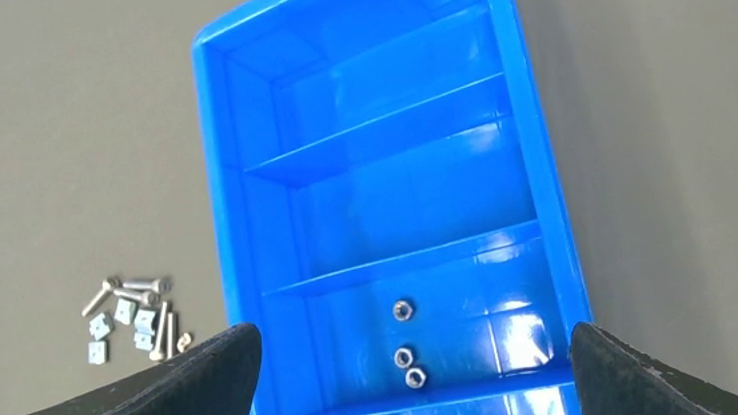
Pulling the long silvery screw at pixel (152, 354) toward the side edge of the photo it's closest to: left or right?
left
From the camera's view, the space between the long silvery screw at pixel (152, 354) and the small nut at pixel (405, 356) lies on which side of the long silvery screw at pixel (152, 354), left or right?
right
